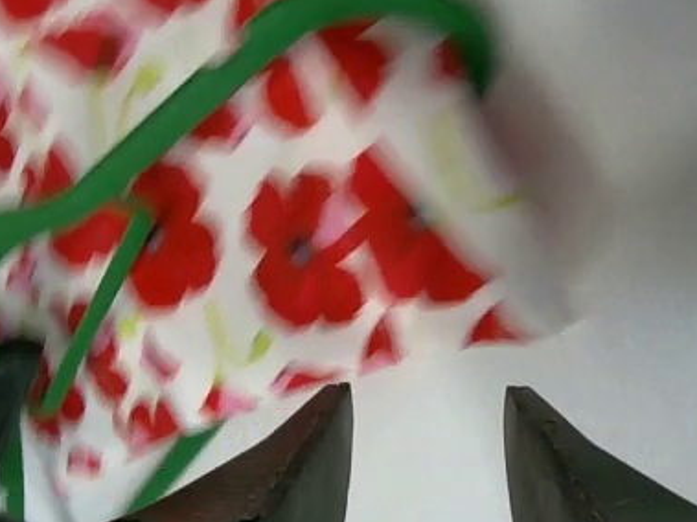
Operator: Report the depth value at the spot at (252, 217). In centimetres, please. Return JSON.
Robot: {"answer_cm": 27.5}
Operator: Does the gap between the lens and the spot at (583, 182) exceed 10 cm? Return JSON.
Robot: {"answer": true}
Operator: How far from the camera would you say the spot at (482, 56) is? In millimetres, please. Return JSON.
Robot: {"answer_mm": 219}
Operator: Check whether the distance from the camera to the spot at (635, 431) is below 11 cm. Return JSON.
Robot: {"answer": false}
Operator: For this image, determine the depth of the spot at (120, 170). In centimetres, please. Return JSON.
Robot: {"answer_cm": 30.1}
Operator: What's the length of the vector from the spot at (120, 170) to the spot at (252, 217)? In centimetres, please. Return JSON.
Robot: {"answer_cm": 6.4}
